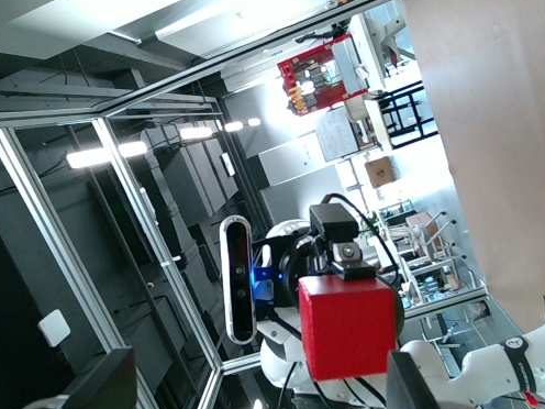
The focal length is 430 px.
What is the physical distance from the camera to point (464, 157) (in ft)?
4.378

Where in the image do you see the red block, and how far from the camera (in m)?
(348, 324), 0.285 m

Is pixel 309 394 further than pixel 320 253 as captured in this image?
Yes

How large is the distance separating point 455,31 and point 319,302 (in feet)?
3.247

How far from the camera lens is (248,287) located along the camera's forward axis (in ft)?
1.394

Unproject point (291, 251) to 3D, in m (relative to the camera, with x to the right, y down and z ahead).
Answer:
(0.019, 0.046, 0.422)

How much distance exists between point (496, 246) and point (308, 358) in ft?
3.976

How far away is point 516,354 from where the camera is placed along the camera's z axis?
0.948 m

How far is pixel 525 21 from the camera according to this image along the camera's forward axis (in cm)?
68.8

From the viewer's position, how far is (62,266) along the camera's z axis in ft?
3.928

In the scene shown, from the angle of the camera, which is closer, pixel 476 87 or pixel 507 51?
pixel 507 51

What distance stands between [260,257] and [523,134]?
69.8 cm

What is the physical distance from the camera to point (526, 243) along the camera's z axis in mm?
1032

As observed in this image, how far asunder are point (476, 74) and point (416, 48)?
531 millimetres

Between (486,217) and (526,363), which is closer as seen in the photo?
(526,363)

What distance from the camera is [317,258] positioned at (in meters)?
0.369

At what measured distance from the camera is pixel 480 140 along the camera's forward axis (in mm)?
1120

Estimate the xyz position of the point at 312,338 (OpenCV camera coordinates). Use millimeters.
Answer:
(27, 91, 288)
